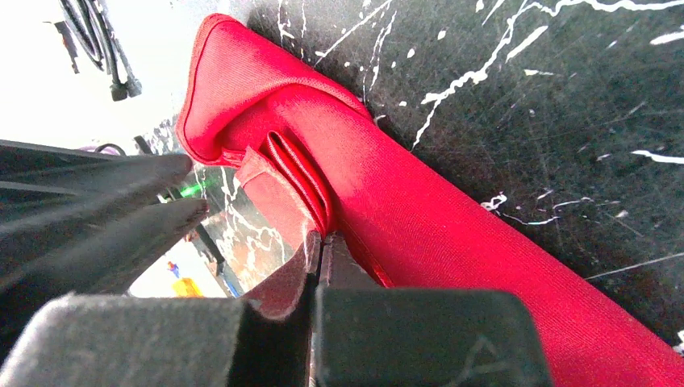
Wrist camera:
the spot at pixel (542, 145) camera range (cm): 8.0
the spot at pixel (325, 42) camera range (cm): 11.6
the spot at pixel (191, 150) camera range (cm): 15.8
the spot at pixel (491, 57) camera range (cm): 7.9
the spot at pixel (226, 155) camera range (cm): 16.1
